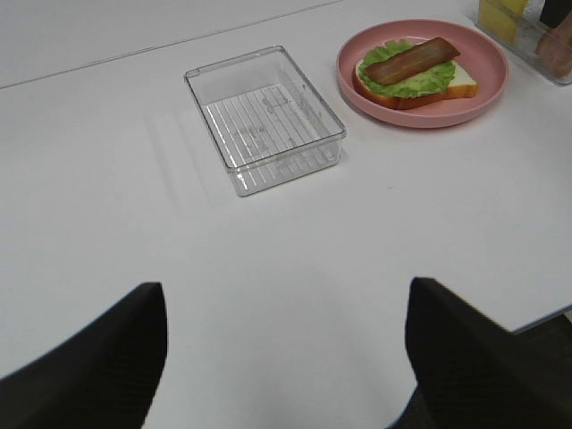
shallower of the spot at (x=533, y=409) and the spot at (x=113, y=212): the spot at (x=533, y=409)
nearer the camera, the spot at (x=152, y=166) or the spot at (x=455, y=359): the spot at (x=455, y=359)
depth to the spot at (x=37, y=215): 18.6 in
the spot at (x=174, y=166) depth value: 20.0 in
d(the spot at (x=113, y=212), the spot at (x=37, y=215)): 3.2 in
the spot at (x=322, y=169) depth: 19.4 in
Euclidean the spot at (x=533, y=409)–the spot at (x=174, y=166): 18.8 in
